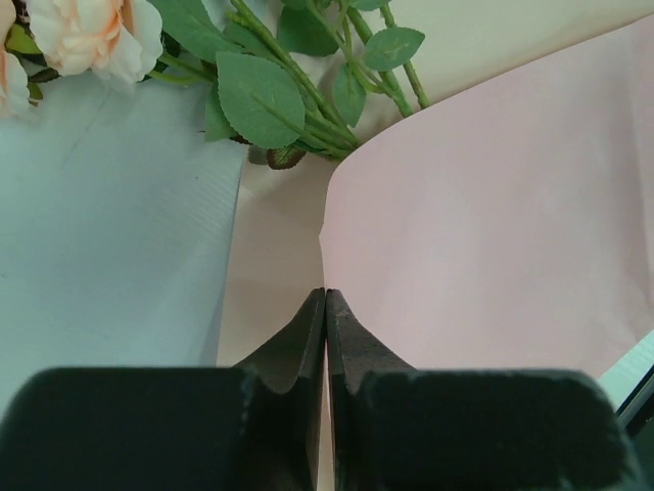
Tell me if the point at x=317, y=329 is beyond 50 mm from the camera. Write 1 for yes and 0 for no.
1
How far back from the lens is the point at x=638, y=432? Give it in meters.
Approx. 0.357 m.
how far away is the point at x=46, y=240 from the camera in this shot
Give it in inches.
Approx. 8.3 in.
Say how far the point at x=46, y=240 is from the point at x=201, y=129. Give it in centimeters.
Approx. 10.1 cm.
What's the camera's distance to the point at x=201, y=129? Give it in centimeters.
Approx. 21.4 cm.
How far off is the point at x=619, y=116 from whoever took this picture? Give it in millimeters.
Approx. 254 mm.
